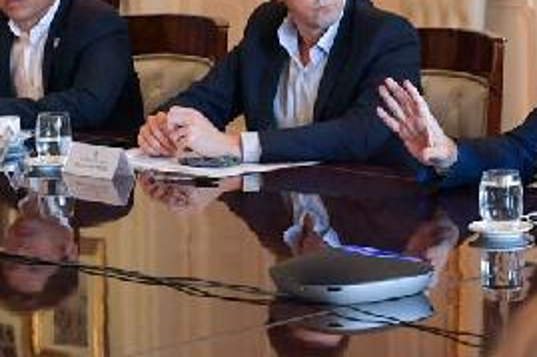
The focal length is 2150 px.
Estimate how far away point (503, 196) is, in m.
3.672
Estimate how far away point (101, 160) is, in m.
4.637
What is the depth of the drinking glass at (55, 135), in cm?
468.4
